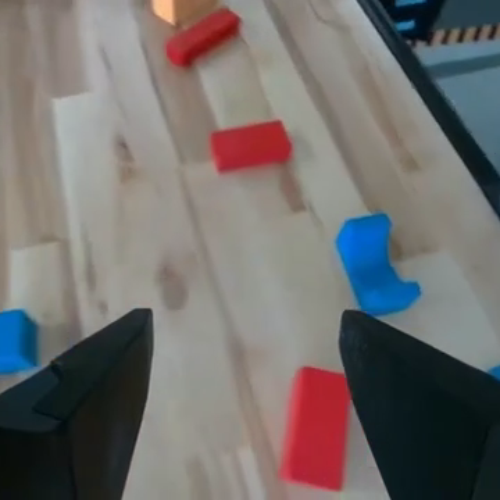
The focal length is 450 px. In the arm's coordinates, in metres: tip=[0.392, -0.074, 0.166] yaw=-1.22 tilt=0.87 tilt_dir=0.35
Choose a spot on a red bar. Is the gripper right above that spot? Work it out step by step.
Red bar: pixel (314, 425)
Going straight down, the gripper lands at: (234, 436)
Offset right in the picture ≈ 0.043 m
Offset up in the picture ≈ 0.002 m
Picture right, in the arm's axes = (cos(yaw), sin(yaw)) = (cos(-1.22), sin(-1.22)) = (0.344, -0.939)
Picture up, in the arm's axes = (-sin(yaw), cos(yaw)) = (0.939, 0.344)
Move = offset right * picture right + offset up * picture up = 0.043 * (0.344, -0.939) + 0.002 * (0.939, 0.344) = (0.017, -0.040) m
Target = tip + move = (0.392, -0.074) + (0.017, -0.040) = (0.409, -0.114) m
Distance to move = sqrt(0.017^2 + (-0.040)^2) = 0.043 m
Lined up (within 0.02 m)? 0.043 >= 0.02, so no
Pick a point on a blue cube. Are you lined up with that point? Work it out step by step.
Blue cube: pixel (4, 340)
Going straight down, the gripper lands at: (234, 436)
Offset right in the picture ≈ -0.135 m
Offset up in the picture ≈ 0.048 m
Picture right, in the arm's axes = (cos(yaw), sin(yaw)) = (cos(-1.22), sin(-1.22)) = (0.344, -0.939)
Picture up, in the arm's axes = (-sin(yaw), cos(yaw)) = (0.939, 0.344)
Move = offset right * picture right + offset up * picture up = -0.135 * (0.344, -0.939) + 0.048 * (0.939, 0.344) = (-0.001, 0.143) m
Target = tip + move = (0.392, -0.074) + (-0.001, 0.143) = (0.391, 0.069) m
Distance to move = sqrt((-0.001)^2 + 0.143^2) = 0.143 m
Lined up (within 0.02 m)? 0.143 >= 0.02, so no
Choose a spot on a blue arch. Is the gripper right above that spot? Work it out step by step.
Blue arch: pixel (377, 264)
Going straight down, the gripper lands at: (234, 436)
Offset right in the picture ≈ 0.099 m
Offset up in the picture ≈ 0.107 m
Picture right, in the arm's axes = (cos(yaw), sin(yaw)) = (cos(-1.22), sin(-1.22)) = (0.344, -0.939)
Picture up, in the arm's axes = (-sin(yaw), cos(yaw)) = (0.939, 0.344)
Move = offset right * picture right + offset up * picture up = 0.099 * (0.344, -0.939) + 0.107 * (0.939, 0.344) = (0.135, -0.056) m
Target = tip + move = (0.392, -0.074) + (0.135, -0.056) = (0.527, -0.130) m
Distance to move = sqrt(0.135^2 + (-0.056)^2) = 0.146 m
Lined up (within 0.02 m)? 0.146 >= 0.02, so no
